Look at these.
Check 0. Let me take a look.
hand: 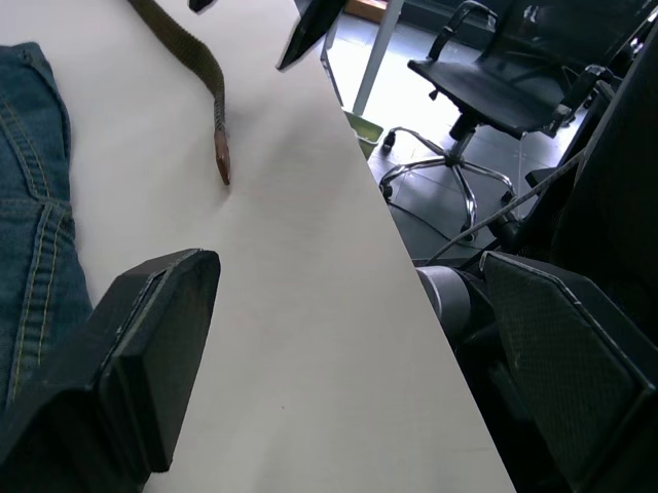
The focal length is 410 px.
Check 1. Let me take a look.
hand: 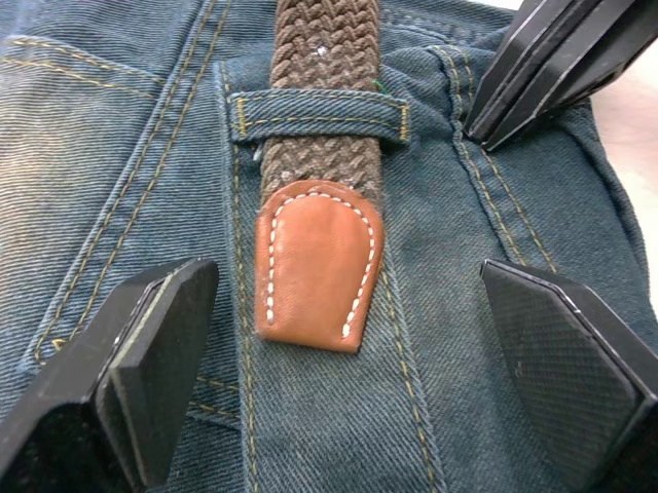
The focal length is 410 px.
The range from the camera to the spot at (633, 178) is 13.6 centimeters.
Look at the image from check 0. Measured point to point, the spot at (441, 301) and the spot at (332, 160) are 15.4 centimeters apart.
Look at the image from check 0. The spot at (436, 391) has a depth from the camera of 18.3 centimeters.
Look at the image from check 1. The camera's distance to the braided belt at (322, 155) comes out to 10.4 centimeters.
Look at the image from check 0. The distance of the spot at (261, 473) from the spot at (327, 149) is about 22.4 centimeters.
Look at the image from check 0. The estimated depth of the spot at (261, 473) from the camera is 14.2 centimeters.
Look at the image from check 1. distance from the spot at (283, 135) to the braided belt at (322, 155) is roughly 1.1 centimeters
